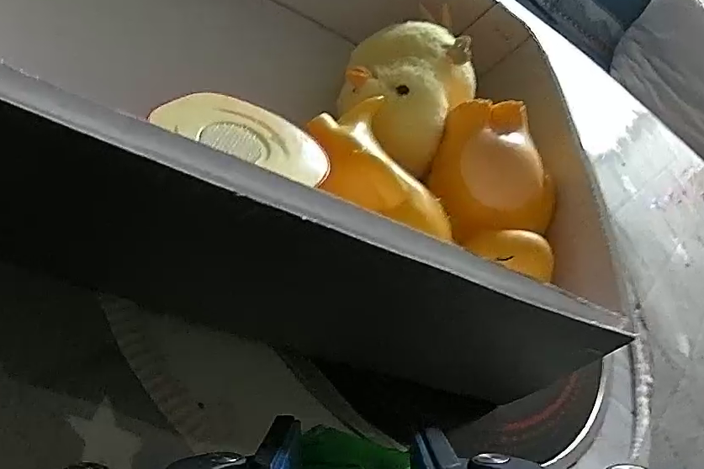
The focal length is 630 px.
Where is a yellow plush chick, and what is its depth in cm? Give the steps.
Location: (410, 120)
Endpoints: (358, 65), (440, 139)
Size in the image = √((440 − 358)² + (139 − 65)²) = 110 px
Actual size ≈ 4.4 cm
Distance = focal length × actual size / size in the image = 630 × 4.4 / 110 = 25.2 cm
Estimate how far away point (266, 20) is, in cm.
27.7
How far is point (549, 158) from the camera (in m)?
0.27
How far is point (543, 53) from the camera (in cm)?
29.8
